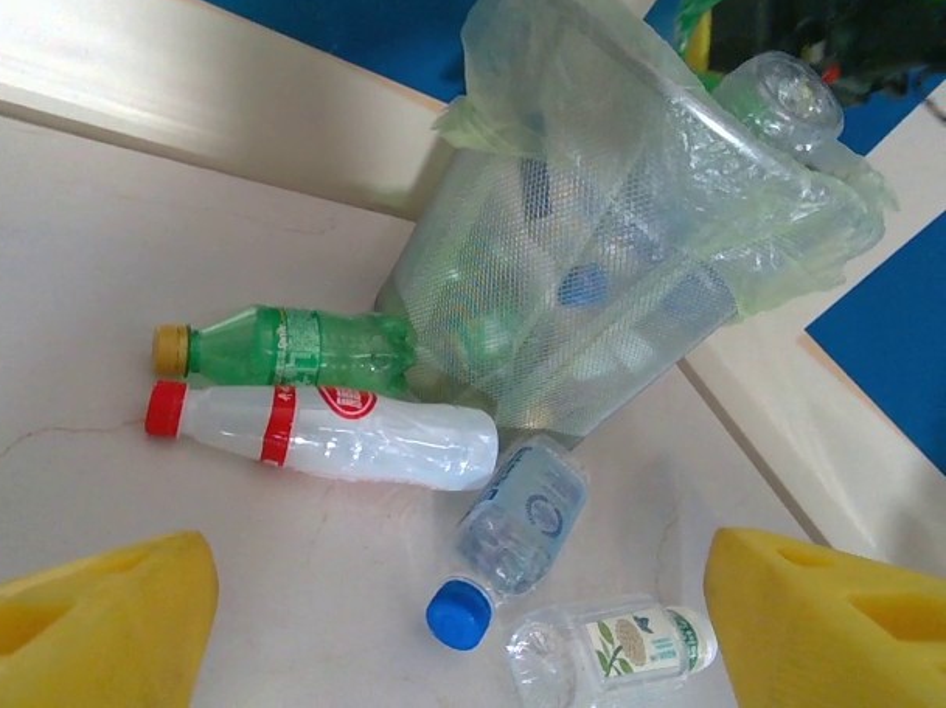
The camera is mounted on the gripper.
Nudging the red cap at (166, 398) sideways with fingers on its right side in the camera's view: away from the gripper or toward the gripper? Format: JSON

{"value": "away from the gripper"}

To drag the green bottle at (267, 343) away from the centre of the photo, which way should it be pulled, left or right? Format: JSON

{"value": "left"}

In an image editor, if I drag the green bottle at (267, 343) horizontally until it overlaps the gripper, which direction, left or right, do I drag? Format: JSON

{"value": "right"}

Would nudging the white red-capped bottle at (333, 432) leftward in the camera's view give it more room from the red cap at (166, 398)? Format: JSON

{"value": "no"}

